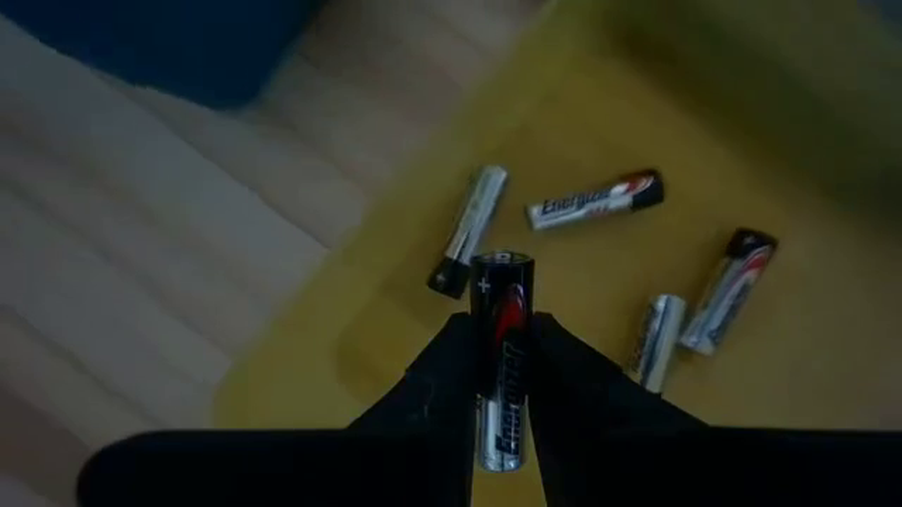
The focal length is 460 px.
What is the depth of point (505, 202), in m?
0.17
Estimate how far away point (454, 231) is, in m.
0.17
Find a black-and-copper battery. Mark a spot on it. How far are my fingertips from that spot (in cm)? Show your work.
Where the fingertips would meet: at (499, 333), depth ≈ 10.9 cm
Black-and-copper battery: at (448, 276), depth ≈ 16.5 cm
Forward = object depth − fingertip depth = 16.5 − 10.9 = 5.6 cm
Right of the fingertips ≈ -1.3 cm
Down from the fingertips ≈ -1.1 cm
Total distance = √(forward² + right² + down²) = √(5.6² + (-1.3)² + (-1.1)²) = 5.9 cm
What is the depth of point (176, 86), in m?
0.13
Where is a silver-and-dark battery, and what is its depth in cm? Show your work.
Location: (753, 245)
Opposite edges: (699, 351), (759, 232)
Size in the image = √((759 − 699)² + (351 − 232)²) = 133 px
True size ≈ 4.9 cm
Depth = focal length × true size / size in the image = 460 × 4.9 / 133 = 16.9 cm
